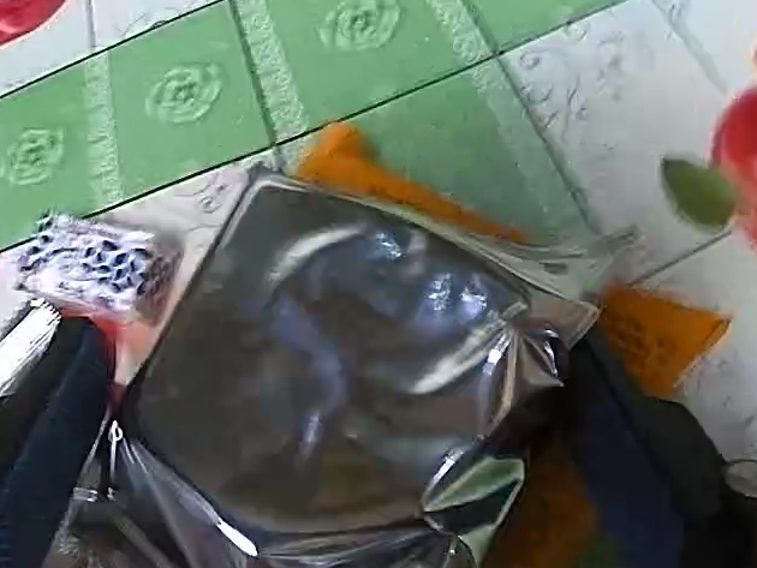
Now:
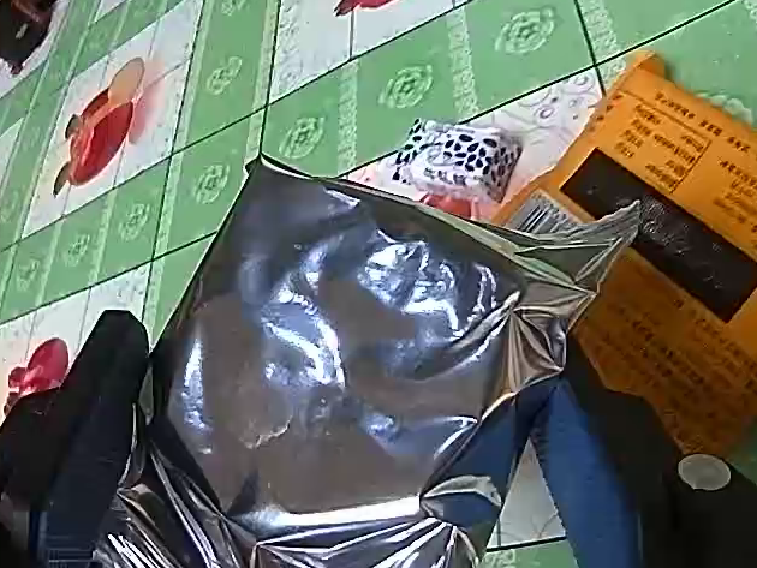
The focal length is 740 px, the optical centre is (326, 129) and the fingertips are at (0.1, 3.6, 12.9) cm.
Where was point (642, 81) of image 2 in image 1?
[342, 168]
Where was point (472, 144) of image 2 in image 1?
[119, 255]
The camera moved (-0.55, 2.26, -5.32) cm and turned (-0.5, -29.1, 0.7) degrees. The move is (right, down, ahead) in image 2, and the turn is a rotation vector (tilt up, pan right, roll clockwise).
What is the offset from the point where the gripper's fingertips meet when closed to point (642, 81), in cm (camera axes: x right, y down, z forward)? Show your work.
In image 1: (342, 168)
Lens distortion: too large to triangulate
Estimated depth: about 18.4 cm
Right of the camera: about 8.4 cm
Down from the camera: about -1.3 cm
Offset = (right, down, depth) - fingertips = (8.4, -1.3, 18.4) - (0.1, 3.6, 12.9) = (8.3, -4.9, 5.5) cm
Between the fingers? no
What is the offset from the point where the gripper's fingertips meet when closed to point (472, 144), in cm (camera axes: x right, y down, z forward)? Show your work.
In image 1: (119, 255)
Lens distortion: small
Corrected for the turn = (119, 255) rotated by (0.5, 29.1, -0.7) degrees = (505, 247)
Parallax in y = 247 - 144 = 103 px
Pixels from centre = 247 - 129 = 118 px
Depth = (focal length * move down - pixels from centre * move ahead) / parallax = (740 * 2.26 - 118 * (-5.32)) / 103 = (1672.4 - (-627.76)) / 103 = 2300.16 / 103 = 22.3 cm
Right of the camera = (x - centre x) * depth / focal length = (472 - 326) * 22.3 / 740 = 4.4 cm
Down from the camera = (y - centre y) * depth / focal length = (144 - 129) * 22.3 / 740 = 0.5 cm
Offset = (right, down, depth) - fingertips = (4.4, 0.5, 22.3) - (0.1, 3.6, 12.9) = (4.3, -3.1, 9.4) cm
Between the fingers? no
